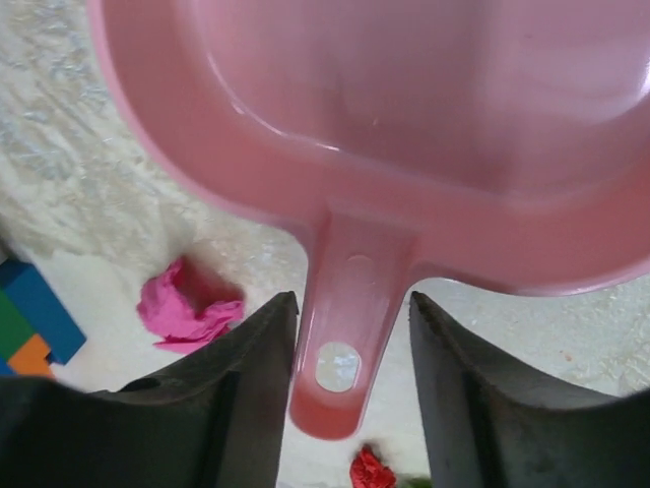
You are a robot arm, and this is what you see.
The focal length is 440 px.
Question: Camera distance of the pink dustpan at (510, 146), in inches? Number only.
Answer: 4.6

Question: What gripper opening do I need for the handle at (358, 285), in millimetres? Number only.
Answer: 26

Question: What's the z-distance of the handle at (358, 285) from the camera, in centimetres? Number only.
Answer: 12.1

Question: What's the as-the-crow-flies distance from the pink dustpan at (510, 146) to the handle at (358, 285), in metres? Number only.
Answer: 0.055

